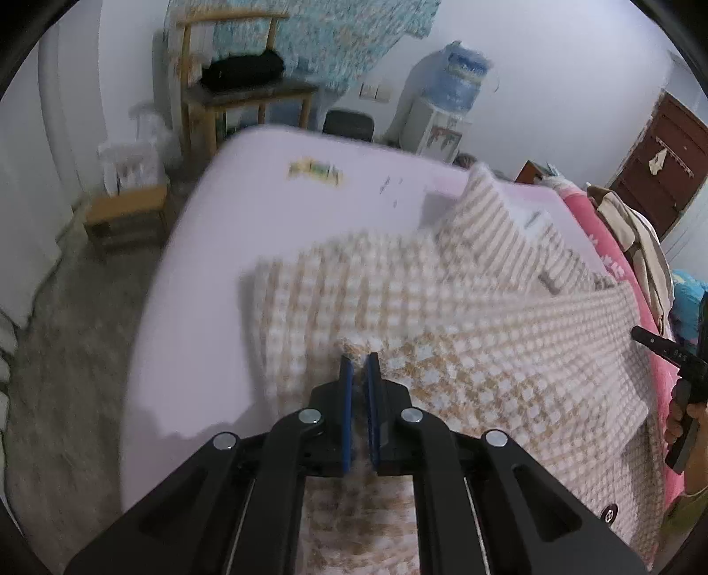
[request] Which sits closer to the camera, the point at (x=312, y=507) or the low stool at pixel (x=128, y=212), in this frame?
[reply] Of the low stool at pixel (x=128, y=212) and the point at (x=312, y=507), the one nearer the lens is the point at (x=312, y=507).
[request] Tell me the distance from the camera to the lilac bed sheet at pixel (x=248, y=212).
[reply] The picture puts the lilac bed sheet at pixel (x=248, y=212) at a depth of 21cm.
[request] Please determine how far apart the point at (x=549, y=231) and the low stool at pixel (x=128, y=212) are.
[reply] Measured point to point, the point at (x=549, y=231) and the low stool at pixel (x=128, y=212) are 92cm apart.
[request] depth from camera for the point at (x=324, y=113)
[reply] Measured from the camera, the point at (x=324, y=113) is 117cm away.
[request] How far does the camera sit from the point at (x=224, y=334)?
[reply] Relative to the camera, the point at (x=224, y=334) sits at a depth of 15cm.
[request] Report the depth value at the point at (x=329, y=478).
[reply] The distance between the camera and the point at (x=329, y=478) comes out to 10cm.
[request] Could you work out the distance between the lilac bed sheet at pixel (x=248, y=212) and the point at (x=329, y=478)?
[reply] The point at (x=329, y=478) lies at a distance from the lilac bed sheet at pixel (x=248, y=212) of about 20cm.
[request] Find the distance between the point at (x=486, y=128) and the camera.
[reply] The scene depth at the point at (x=486, y=128) is 122cm.
